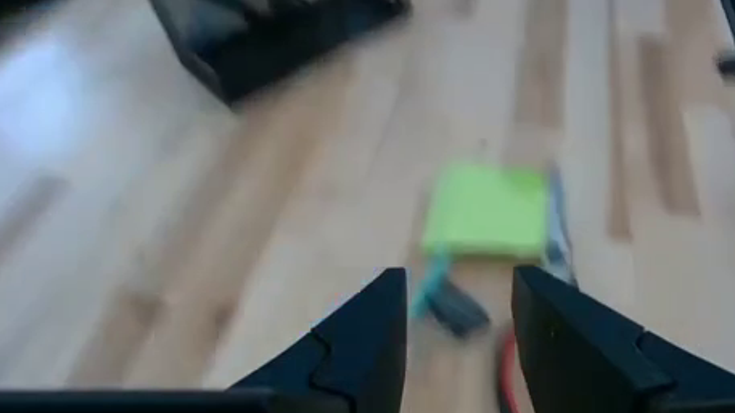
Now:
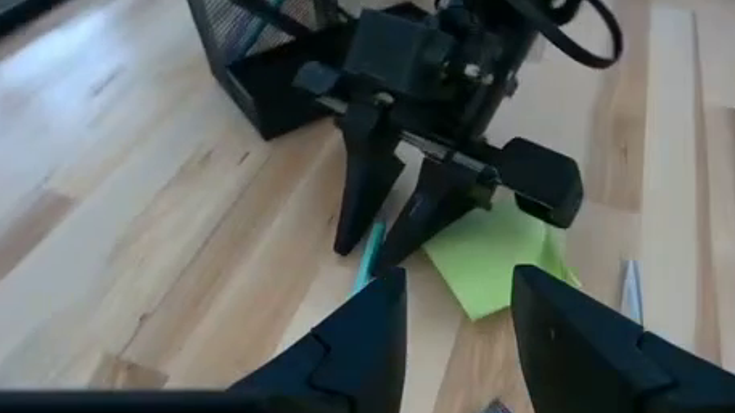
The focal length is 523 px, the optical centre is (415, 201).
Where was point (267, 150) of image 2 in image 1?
[234, 117]
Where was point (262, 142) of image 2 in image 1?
[230, 112]
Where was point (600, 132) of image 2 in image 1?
[526, 66]
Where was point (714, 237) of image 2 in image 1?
[625, 138]
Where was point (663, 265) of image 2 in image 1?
[582, 165]
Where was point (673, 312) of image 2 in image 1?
[589, 200]
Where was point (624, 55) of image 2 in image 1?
[546, 1]
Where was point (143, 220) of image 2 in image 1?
[132, 187]
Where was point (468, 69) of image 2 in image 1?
moved
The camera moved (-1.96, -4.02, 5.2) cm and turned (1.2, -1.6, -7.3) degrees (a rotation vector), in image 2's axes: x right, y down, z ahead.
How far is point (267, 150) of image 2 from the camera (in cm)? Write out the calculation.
In image 1: (234, 117)
Lens distortion: small
Corrected for the turn = (234, 117) rotated by (-1.2, 1.6, 7.3) degrees = (262, 108)
Disparity in y = 108 − 150 = -42 px
Pixels from centre = 108 − 201 = -93 px
Depth = (focal length × move down − pixels from centre × move ahead) ÷ disparity = (523 × (-4.02) − (-93) × 5.2) ÷ (-42) = (-2102.46 − (-483.6)) ÷ (-42) = -1618.86 ÷ (-42) = 38.5 cm
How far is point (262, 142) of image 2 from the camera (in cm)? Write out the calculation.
In image 1: (230, 112)
Lens distortion: small
Corrected for the turn = (230, 112) rotated by (-1.2, 1.6, 7.3) degrees = (259, 102)
Disparity in y = 102 − 142 = -40 px
Pixels from centre = 102 − 201 = -99 px
Depth = (focal length × move down − pixels from centre × move ahead) ÷ disparity = (523 × (-4.02) − (-99) × 5.2) ÷ (-40) = (-2102.46 − (-514.8)) ÷ (-40) = -1587.66 ÷ (-40) = 39.7 cm
